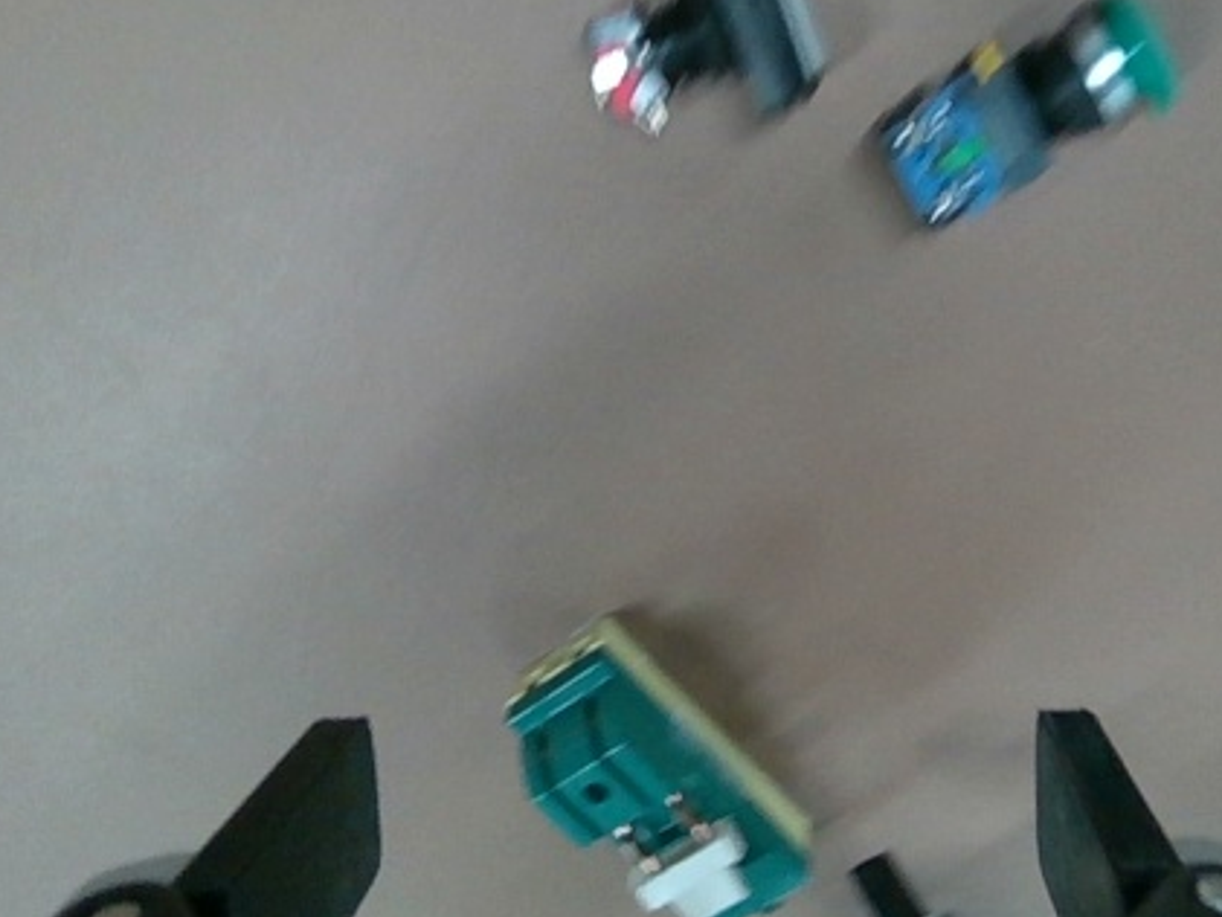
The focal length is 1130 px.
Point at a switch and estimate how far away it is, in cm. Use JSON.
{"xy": [660, 773], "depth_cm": 36.8}
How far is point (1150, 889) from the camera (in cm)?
11.1
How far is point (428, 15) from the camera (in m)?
0.326
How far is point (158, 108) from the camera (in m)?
0.335
